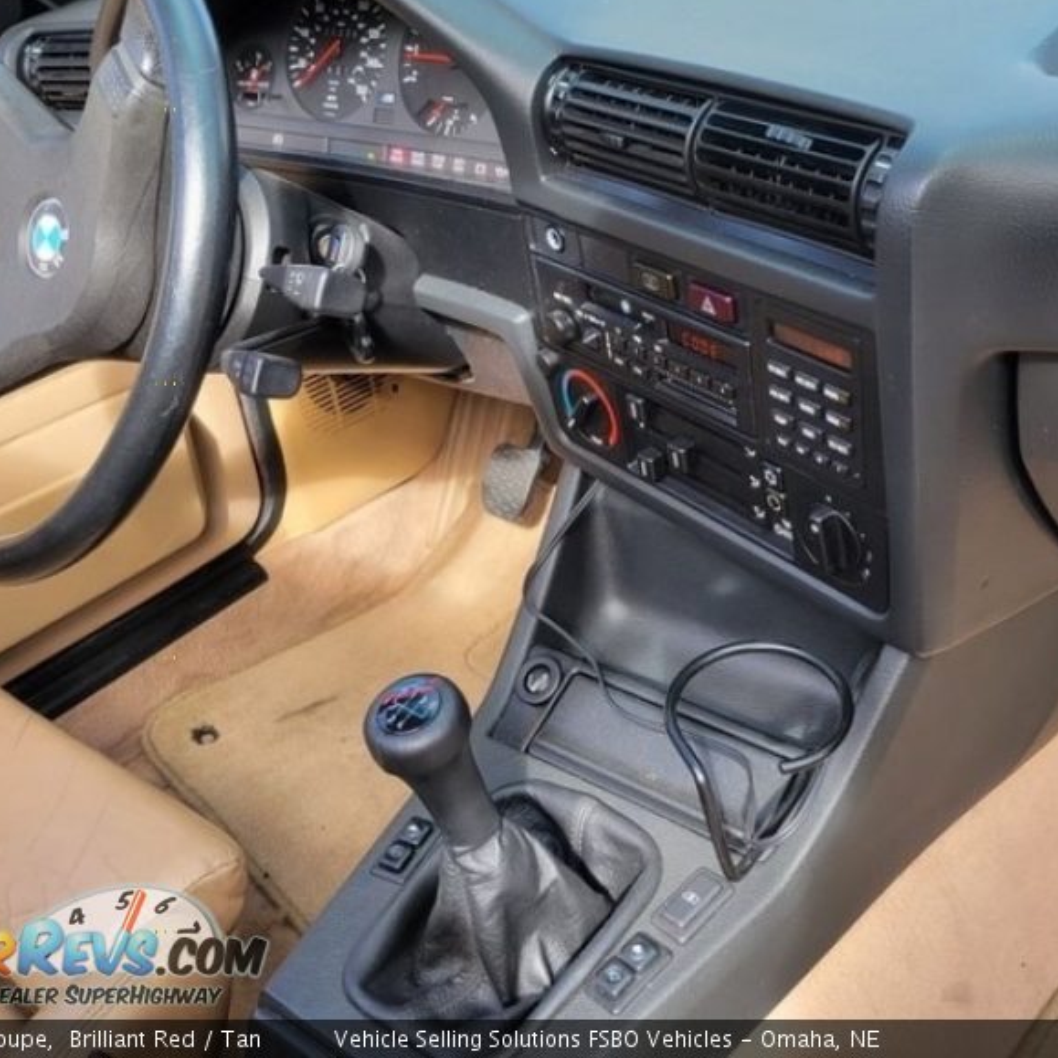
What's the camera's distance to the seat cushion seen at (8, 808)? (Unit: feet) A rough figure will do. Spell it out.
four feet
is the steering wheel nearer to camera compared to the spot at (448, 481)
yes
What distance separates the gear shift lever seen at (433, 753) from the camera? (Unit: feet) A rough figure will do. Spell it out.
four feet
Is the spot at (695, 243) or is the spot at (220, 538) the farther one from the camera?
the spot at (220, 538)
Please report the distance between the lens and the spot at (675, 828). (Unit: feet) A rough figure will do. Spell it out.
four feet
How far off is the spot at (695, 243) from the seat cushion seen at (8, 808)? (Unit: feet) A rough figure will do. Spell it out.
two feet
